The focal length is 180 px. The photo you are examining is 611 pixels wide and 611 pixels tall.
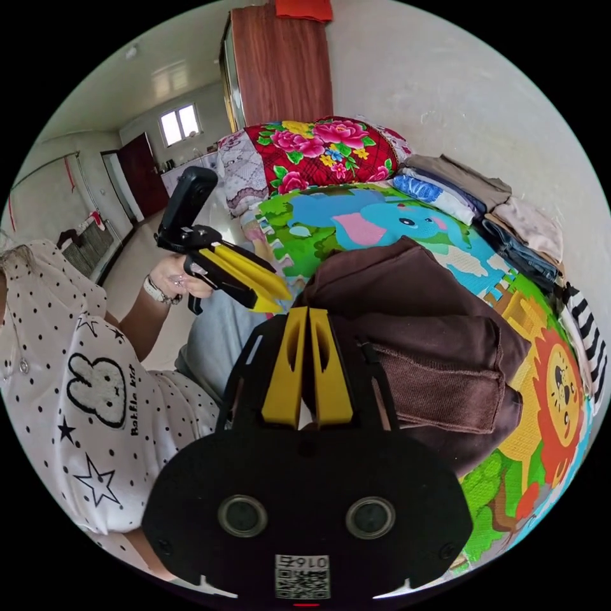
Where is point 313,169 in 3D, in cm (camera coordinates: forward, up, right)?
(62.3, 59.4, 3.0)

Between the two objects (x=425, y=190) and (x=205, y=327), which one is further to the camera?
(x=425, y=190)

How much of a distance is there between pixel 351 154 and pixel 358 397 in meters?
1.016

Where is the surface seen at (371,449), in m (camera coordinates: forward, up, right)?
(0.043, -0.043, 0.020)

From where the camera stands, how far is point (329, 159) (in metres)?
0.642

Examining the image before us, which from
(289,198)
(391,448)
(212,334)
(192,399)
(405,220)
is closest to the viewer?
(391,448)

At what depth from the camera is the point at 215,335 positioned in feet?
1.322

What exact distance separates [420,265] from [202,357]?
0.534m

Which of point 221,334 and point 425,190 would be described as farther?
point 425,190

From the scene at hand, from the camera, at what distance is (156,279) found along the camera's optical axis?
8.41 inches

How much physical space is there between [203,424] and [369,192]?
3.113 feet

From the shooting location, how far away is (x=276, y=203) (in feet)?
1.971

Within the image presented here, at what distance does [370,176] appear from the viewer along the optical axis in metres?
0.717

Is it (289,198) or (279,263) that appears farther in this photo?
(289,198)

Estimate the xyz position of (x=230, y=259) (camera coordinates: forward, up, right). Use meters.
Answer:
(0.180, 0.055, -0.082)

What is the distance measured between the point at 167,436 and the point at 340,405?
0.304m

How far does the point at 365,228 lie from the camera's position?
1.490 ft

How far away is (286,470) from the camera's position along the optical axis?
3.8 centimetres

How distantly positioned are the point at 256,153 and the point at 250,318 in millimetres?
734

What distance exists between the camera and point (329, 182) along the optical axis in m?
0.679

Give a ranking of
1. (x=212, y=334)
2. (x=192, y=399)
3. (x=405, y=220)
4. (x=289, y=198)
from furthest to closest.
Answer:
(x=289, y=198) → (x=405, y=220) → (x=212, y=334) → (x=192, y=399)

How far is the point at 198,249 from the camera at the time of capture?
0.175 meters

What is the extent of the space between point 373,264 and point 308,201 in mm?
431
